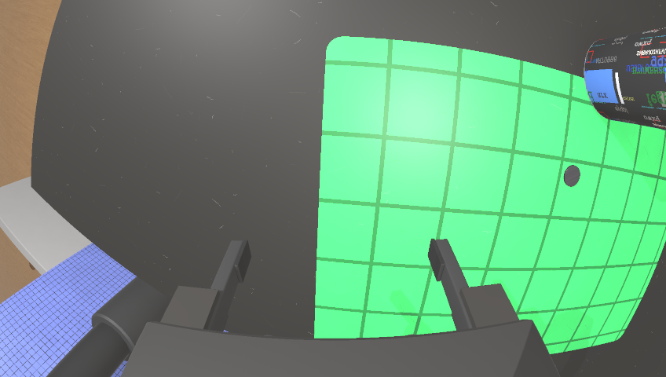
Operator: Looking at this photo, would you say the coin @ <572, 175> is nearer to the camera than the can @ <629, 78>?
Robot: no
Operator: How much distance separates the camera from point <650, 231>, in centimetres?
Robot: roughly 20.9 centimetres
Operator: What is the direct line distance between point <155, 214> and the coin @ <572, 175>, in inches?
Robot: roughly 15.3 inches
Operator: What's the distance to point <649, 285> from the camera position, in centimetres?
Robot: roughly 22.7 centimetres
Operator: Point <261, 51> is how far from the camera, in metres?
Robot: roughly 0.212 metres
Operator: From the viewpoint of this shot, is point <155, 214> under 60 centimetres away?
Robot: yes
